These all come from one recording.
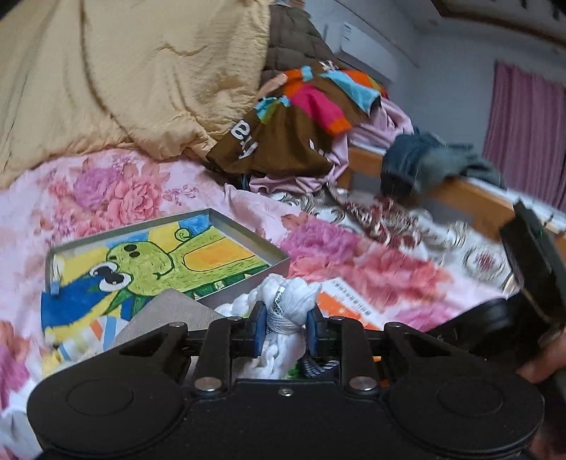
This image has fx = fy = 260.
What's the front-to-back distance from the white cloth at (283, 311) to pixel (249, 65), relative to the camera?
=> Around 54.5 centimeters.
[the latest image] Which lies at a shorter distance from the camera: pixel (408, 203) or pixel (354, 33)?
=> Pixel (408, 203).
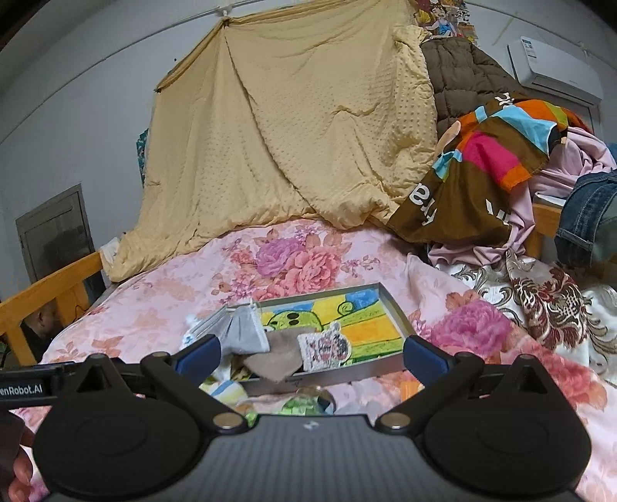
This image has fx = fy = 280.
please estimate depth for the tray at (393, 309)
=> Around 51.6 centimeters.
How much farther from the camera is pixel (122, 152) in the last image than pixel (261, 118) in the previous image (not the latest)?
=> 48.1 centimeters.
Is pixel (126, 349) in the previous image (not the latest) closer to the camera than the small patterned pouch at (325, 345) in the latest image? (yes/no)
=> Yes.
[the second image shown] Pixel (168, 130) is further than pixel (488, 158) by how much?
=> Around 58.2 centimeters.
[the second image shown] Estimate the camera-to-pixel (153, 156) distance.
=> Around 106.7 centimeters.
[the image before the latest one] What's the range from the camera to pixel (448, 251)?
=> Around 40.9 centimeters.
